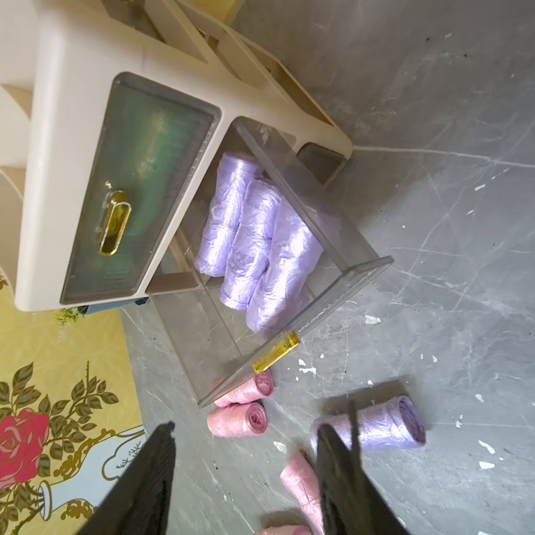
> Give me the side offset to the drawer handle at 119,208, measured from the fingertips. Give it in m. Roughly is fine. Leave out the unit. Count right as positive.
-0.08
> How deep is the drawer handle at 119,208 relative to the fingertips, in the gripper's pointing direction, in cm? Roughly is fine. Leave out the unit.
13
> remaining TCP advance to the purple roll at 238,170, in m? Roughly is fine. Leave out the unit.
0.18
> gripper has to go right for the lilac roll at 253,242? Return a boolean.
true
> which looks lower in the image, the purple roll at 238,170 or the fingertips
the fingertips
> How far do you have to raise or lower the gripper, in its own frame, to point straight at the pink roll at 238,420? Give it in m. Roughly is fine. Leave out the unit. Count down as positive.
0.25
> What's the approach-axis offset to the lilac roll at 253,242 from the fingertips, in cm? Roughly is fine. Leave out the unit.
16
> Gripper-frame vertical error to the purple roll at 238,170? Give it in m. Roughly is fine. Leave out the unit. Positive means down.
-0.05
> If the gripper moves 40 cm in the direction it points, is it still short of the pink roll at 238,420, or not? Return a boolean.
false
